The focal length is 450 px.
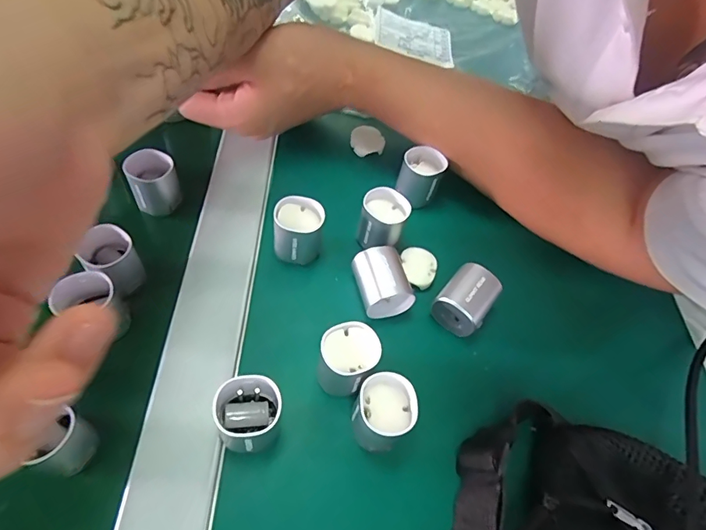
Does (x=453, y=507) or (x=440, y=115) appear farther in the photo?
(x=440, y=115)

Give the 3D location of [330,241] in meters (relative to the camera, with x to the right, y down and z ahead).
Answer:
(-0.015, -0.016, 0.312)

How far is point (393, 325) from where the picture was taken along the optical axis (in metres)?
0.282

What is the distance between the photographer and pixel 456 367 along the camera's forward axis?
0.272 meters

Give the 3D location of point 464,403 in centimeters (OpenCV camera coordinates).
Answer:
(6.3, 7.9, 25.9)

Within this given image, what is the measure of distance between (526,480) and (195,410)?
0.177 meters

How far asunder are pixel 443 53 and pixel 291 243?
284mm

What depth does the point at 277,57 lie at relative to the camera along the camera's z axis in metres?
0.288

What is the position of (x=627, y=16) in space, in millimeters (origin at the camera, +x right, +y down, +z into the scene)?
(116, -105, 193)

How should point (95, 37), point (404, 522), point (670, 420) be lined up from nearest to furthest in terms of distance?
point (95, 37) < point (404, 522) < point (670, 420)

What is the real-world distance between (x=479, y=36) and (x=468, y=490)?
1.470 feet

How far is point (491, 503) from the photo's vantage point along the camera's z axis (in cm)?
21.4

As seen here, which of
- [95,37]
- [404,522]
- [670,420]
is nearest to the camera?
[95,37]

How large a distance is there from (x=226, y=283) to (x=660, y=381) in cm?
28.2

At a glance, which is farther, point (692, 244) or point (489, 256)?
point (489, 256)

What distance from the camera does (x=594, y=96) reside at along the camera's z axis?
238 mm

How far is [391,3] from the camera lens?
49.9cm

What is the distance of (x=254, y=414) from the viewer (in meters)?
0.226

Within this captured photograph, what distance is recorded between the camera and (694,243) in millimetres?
235

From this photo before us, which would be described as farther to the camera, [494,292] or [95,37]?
[494,292]

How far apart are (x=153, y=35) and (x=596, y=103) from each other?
0.706ft

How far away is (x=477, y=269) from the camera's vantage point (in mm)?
284

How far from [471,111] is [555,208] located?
0.086m
